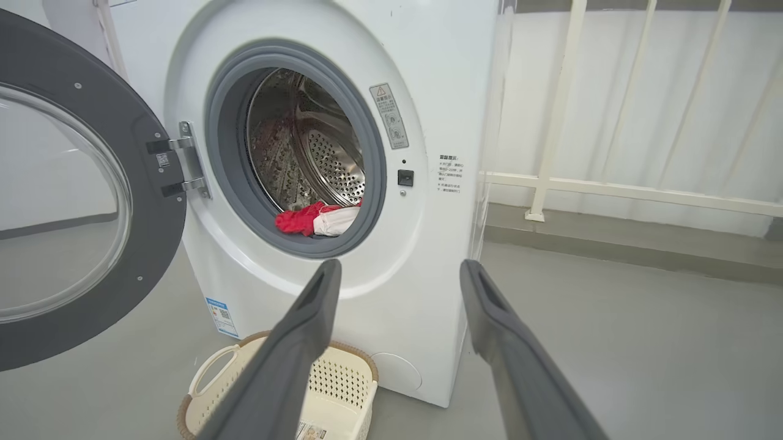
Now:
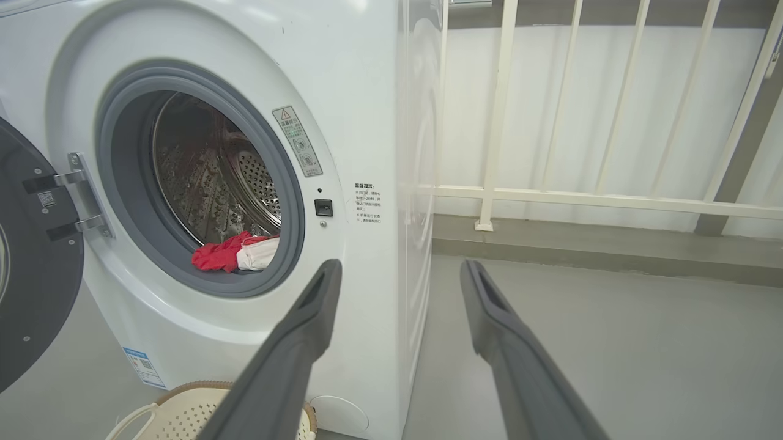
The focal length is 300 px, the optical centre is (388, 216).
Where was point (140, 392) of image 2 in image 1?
[214, 340]
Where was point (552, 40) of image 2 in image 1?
[623, 25]
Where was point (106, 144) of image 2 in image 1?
[214, 115]
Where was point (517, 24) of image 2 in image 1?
[588, 8]
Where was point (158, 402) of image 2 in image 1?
[240, 344]
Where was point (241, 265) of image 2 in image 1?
[317, 230]
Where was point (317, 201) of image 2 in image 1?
[400, 172]
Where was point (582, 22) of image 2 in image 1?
[659, 7]
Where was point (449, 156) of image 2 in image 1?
[505, 143]
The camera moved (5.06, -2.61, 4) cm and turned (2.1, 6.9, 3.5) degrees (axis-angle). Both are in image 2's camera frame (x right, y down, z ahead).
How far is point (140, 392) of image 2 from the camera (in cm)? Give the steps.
Same point in image 1: (214, 340)
Lens distortion: too large to triangulate
Depth: about 63.9 cm
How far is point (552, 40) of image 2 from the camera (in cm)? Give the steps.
Same point in image 1: (623, 25)
Lens distortion: too large to triangulate
Depth: about 95.3 cm
